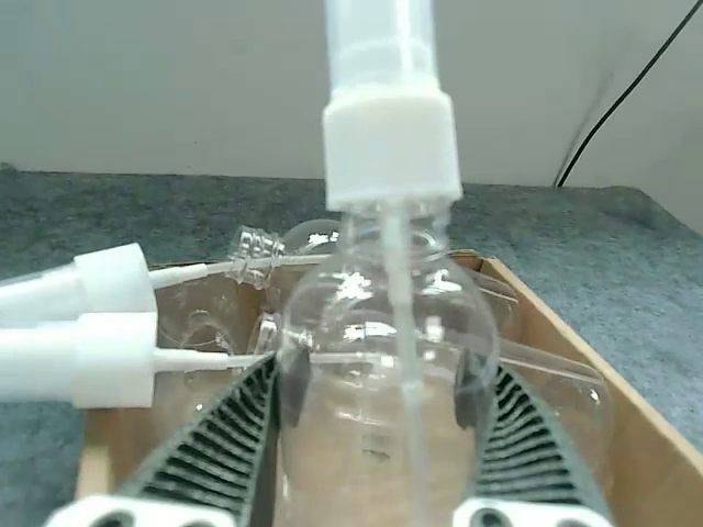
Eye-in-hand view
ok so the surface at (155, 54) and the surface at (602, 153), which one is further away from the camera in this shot the surface at (602, 153)
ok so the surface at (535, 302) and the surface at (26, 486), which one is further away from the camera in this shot the surface at (535, 302)
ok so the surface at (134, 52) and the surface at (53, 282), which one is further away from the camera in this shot the surface at (134, 52)
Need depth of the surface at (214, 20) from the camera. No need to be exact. 12 in
